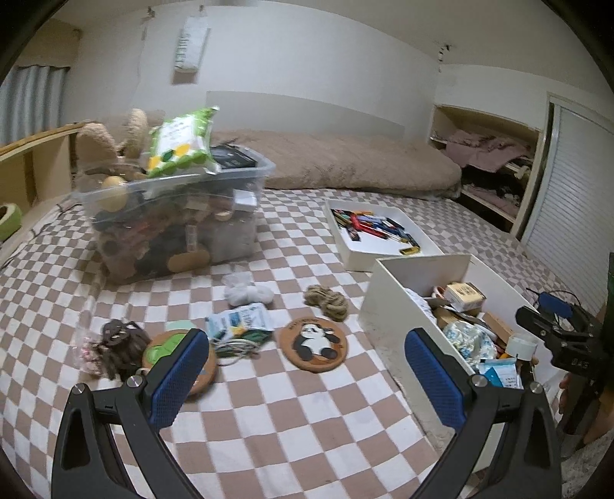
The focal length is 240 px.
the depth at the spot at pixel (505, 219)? Approximately 95.5 centimeters
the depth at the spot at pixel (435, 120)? Approximately 120.2 centimeters
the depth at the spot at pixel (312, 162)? Approximately 87.4 centimeters
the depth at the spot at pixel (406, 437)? Approximately 20.3 centimeters
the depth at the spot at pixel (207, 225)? Approximately 40.2 centimeters
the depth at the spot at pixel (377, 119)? Approximately 114.8 centimeters
